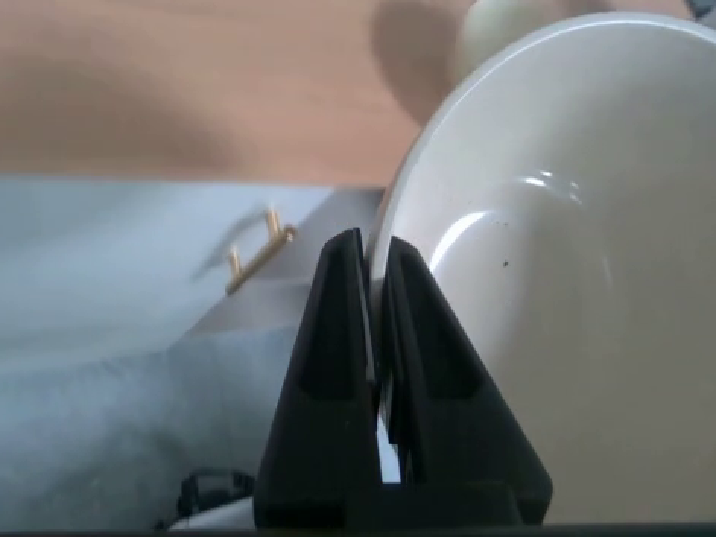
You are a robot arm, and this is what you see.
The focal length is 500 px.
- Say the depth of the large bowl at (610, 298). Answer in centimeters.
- 17.8 cm
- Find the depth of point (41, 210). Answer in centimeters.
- 26.2 cm
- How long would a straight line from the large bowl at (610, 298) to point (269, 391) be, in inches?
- 37.6 in
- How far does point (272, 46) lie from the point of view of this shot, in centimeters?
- 29.0 cm
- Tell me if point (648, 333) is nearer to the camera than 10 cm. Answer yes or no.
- no
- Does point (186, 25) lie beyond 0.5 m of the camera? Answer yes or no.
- no
